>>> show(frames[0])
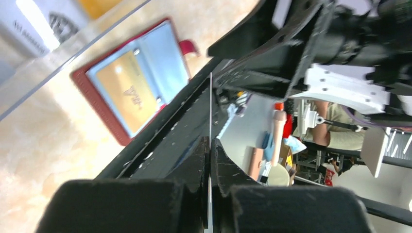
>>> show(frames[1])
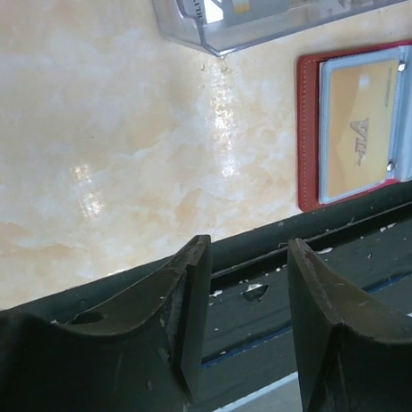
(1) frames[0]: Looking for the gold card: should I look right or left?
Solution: Left.
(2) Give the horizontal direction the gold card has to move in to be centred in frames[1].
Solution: Left.
